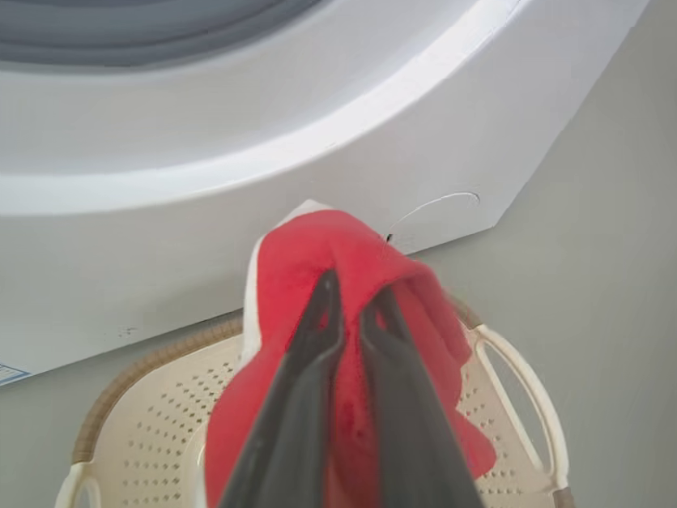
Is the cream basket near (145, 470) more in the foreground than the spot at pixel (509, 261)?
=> yes
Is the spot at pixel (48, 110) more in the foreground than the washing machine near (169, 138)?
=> yes
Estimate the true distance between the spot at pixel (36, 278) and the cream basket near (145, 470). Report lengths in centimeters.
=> Around 17.5 centimeters, point to point.
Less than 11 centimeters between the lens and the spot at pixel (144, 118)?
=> no
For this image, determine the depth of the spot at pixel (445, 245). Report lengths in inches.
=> That's 20.7 inches.
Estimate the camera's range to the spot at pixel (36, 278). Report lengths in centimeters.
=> 28.4 centimeters.
